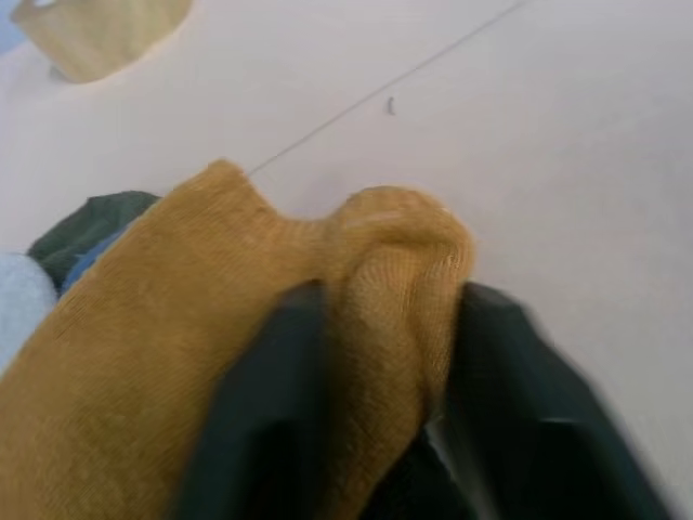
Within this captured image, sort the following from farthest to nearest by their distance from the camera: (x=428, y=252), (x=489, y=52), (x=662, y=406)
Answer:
(x=489, y=52) > (x=428, y=252) > (x=662, y=406)

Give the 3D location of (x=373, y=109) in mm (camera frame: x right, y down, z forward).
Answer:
(9, -58, 163)

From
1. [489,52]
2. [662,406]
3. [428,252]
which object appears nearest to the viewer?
[662,406]

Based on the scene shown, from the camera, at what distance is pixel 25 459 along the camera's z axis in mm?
82

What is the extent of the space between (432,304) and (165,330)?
6.1 cm

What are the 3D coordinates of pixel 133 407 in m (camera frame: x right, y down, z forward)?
(-0.045, 0.030, 0.088)

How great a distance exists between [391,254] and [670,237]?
0.063 m

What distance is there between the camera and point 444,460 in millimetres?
76

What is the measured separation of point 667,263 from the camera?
0.093m

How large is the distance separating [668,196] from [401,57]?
0.381 feet

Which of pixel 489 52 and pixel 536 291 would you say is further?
pixel 489 52

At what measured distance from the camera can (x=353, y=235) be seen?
0.102 m

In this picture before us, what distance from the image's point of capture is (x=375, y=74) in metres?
0.177

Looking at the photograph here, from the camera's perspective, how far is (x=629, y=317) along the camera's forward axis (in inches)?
3.48

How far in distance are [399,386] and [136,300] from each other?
66 millimetres

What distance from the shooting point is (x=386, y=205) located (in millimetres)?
107

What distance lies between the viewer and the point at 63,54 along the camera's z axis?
0.961 ft

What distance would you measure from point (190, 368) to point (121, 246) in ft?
0.121

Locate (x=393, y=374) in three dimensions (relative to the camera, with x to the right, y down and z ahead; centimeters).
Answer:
(0.8, 2.0, 7.7)

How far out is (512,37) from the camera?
0.157m

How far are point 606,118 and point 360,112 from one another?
84 millimetres

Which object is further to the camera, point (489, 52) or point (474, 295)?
point (489, 52)

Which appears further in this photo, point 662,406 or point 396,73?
point 396,73
